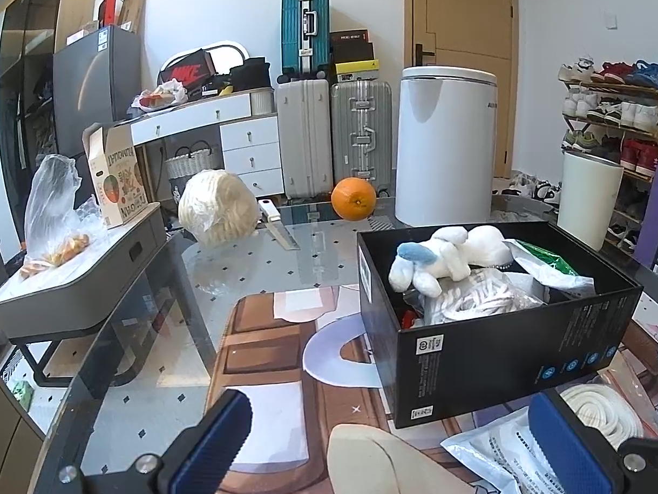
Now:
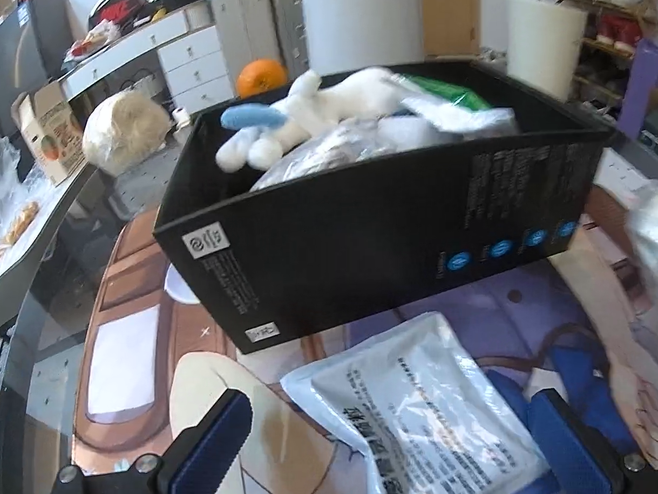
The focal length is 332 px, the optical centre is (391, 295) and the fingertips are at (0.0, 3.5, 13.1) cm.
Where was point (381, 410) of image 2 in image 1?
[510, 463]
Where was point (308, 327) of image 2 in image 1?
[447, 412]
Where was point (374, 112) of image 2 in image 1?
[493, 263]
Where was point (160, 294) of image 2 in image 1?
[298, 373]
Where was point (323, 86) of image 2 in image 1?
[464, 240]
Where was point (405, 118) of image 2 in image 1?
[520, 274]
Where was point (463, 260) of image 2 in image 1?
[551, 372]
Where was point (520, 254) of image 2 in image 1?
[581, 369]
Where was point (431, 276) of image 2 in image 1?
[531, 382]
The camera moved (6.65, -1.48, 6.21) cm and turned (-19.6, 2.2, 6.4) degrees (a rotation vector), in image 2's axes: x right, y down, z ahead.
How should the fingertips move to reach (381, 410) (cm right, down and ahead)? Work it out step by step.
In image 1: (510, 463)
Lens distortion: too large to triangulate
Depth by eye ≈ 11.4 cm
Right of the camera ≈ -0.4 cm
Down from the camera ≈ 4.1 cm
From the fingertips = (right, down, depth) - fingertips = (-0.4, 4.1, 11.4) - (0.0, 3.5, 13.1) = (-0.4, 0.6, -1.7) cm
Between the fingers? yes
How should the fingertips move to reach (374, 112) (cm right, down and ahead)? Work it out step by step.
In image 1: (493, 263)
Lens distortion: large, but it mostly cancels out here
Corrected for the turn = (493, 263) rotated by (19.6, -2.2, -6.4) degrees = (478, 129)
Shift in x = 478 - 374 = 104 px
Pixels from centre = 478 - 391 = 87 px
Depth = (focal length × move right - pixels from centre × move ahead) / shift = (332 × 6.65 - 87 × 6.21) / 104 = (2207.8 - 540.27) / 104 = 1667.53 / 104 = 16.0 cm
Right of the camera ≈ -0.9 cm
Down from the camera ≈ -9.8 cm
From the fingertips = (right, down, depth) - fingertips = (-0.9, -9.8, 16.0) - (0.0, 3.5, 13.1) = (-0.9, -13.3, 2.9) cm
Between the fingers? no
